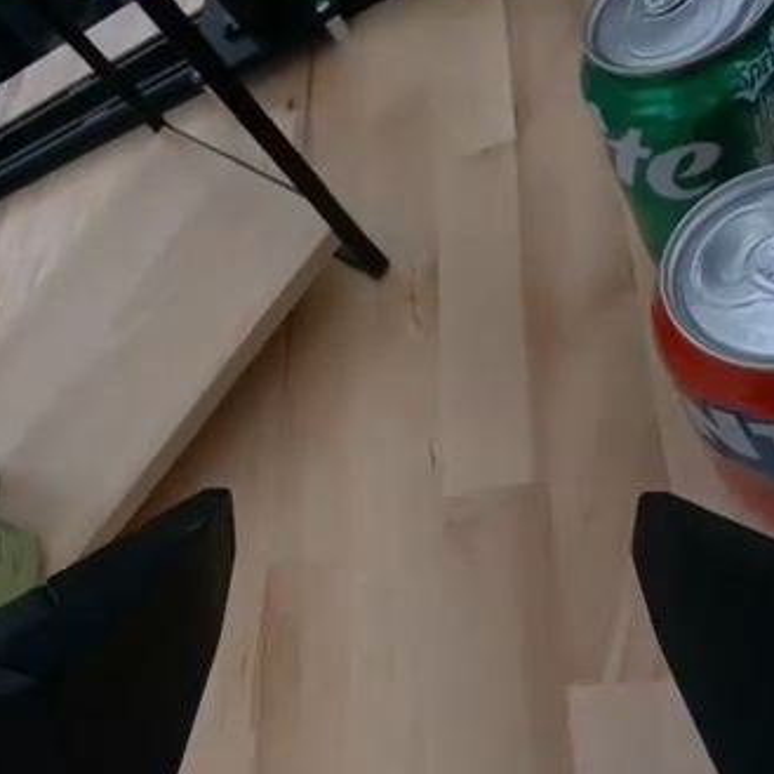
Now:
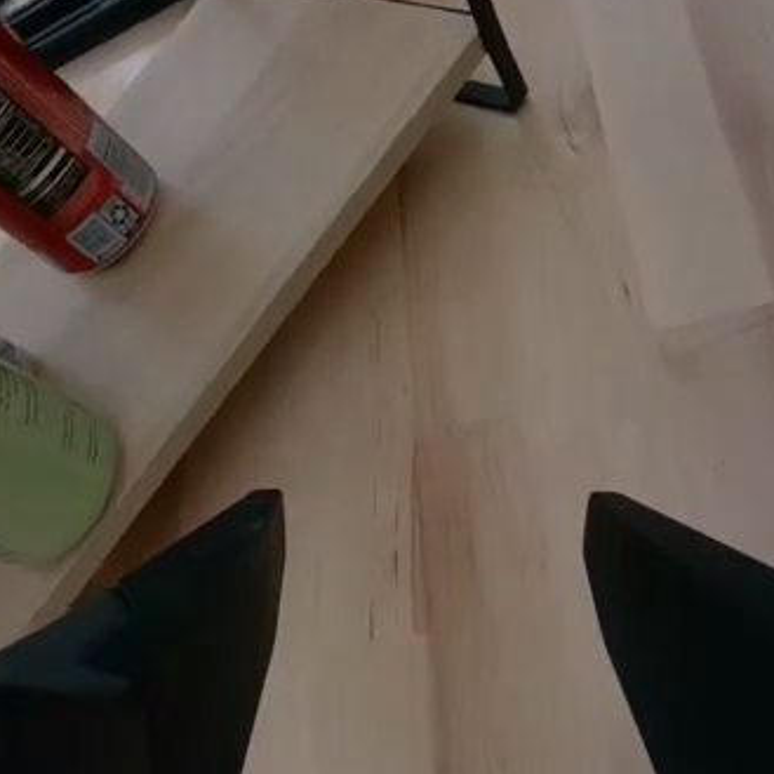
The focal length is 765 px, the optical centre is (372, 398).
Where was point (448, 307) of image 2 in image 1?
[307, 451]
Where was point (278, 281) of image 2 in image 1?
[167, 433]
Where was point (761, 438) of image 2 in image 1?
[500, 601]
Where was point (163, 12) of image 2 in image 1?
[136, 131]
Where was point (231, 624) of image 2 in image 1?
on the gripper
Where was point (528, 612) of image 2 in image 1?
[325, 721]
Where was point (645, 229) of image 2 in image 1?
[453, 404]
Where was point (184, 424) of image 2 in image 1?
[92, 546]
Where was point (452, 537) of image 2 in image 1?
[283, 652]
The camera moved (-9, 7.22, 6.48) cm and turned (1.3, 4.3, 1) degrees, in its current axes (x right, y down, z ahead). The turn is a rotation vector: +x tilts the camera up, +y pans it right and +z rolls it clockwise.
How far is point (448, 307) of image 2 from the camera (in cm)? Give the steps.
Match in image 1: (307, 451)
Lens distortion: small
With the camera's turn undone = (307, 451) rotated by (-1.3, -4.3, -1) degrees = (250, 471)
Shift in x = 250 - 448 = -198 px
Pixels from centre = 250 - 372 = -122 px
Depth = (focal length * move right - pixels from centre * move ahead) / shift = (765 * (-9) - (-122) * 6.48) / (-198) = (-6885 - (-790.56)) / (-198) = -6094.44 / (-198) = 30.8 cm
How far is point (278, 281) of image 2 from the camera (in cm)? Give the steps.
Match in image 1: (167, 433)
Lens distortion: small
With the camera's turn undone = (167, 433) rotated by (-1.3, -4.3, -1) degrees = (105, 456)
Shift in y = 456 - 281 = 175 px
Pixels from centre = 456 - 398 = 58 px
Depth = (focal length * move down - pixels from centre * move ahead) / shift = (765 * 7.22 - 58 * 6.48) / 175 = (5523.3 - 375.84) / 175 = 5147.46 / 175 = 29.4 cm
